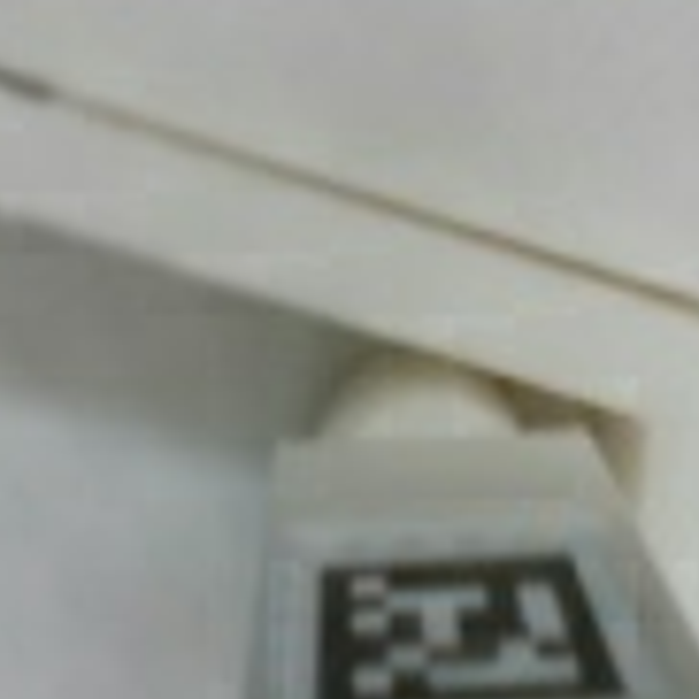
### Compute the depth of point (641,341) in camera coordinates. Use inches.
4.6

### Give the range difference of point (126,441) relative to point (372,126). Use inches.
1.1

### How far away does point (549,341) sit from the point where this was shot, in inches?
4.6

